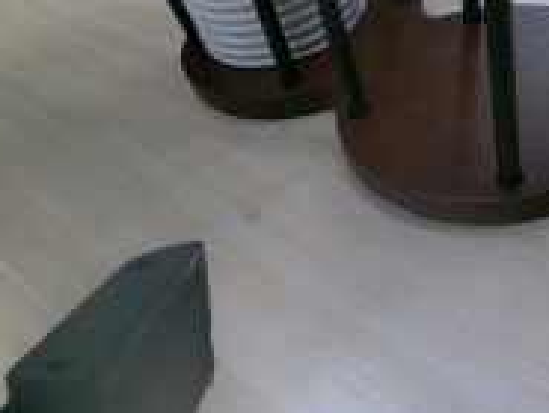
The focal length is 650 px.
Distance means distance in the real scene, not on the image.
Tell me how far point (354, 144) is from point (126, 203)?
9.0cm

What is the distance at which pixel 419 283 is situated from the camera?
181 mm

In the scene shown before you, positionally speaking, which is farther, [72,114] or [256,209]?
[72,114]

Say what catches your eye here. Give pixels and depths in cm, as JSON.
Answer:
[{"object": "holder", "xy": [535, 105], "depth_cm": 20.1}]

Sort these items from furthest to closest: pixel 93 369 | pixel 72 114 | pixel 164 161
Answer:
1. pixel 72 114
2. pixel 164 161
3. pixel 93 369

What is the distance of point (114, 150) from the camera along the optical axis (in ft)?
0.92

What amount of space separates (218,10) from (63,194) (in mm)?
93

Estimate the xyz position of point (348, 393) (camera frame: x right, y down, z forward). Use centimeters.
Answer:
(1.9, 4.9, 16.5)

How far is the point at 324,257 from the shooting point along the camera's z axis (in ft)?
0.66

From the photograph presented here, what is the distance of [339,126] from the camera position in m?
0.23

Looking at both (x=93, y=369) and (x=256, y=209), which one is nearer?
(x=93, y=369)

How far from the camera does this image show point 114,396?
0.07 m

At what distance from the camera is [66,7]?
401mm

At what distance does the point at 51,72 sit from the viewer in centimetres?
34.5

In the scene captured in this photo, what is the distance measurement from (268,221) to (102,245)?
6.1 cm

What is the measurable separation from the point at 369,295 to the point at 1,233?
15.1cm

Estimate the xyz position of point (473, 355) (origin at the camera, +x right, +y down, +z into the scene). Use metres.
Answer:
(0.051, 0.038, 0.159)

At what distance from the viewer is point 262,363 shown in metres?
0.18
